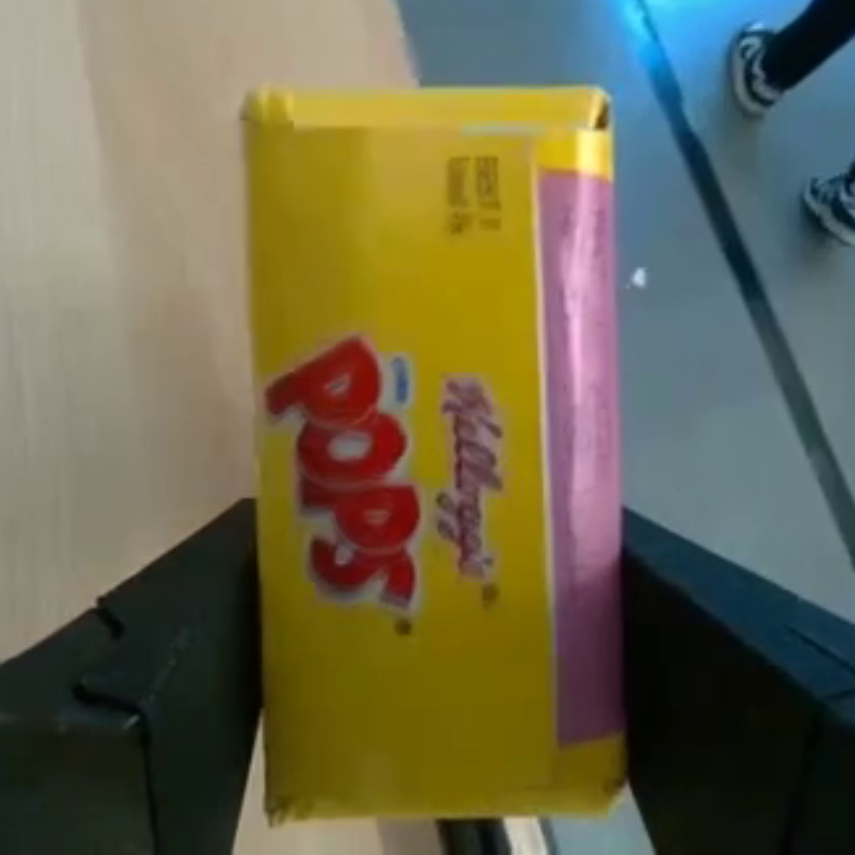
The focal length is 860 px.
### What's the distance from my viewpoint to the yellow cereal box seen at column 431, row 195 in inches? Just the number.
3.3

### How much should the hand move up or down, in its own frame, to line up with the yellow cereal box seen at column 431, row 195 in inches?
1.7 up

